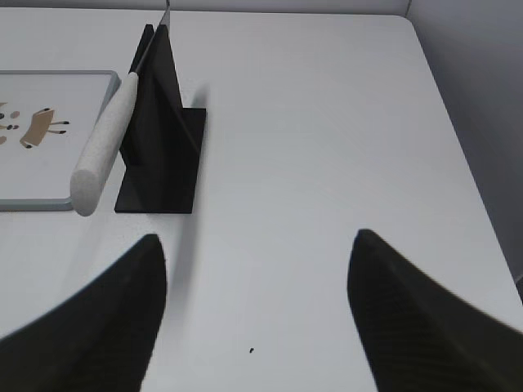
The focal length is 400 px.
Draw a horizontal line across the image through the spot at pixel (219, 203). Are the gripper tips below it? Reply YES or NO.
YES.
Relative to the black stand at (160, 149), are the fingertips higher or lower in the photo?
Lower.
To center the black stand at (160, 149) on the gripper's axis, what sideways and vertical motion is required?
Left: 9.2 cm, then down: 6.2 cm.
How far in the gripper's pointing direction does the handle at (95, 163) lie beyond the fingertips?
14.1 cm.
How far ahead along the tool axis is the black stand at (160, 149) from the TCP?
27.6 cm.
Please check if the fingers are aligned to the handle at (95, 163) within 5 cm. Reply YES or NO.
NO.
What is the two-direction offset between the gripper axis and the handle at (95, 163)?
Left: 10.1 cm, then down: 2.3 cm.
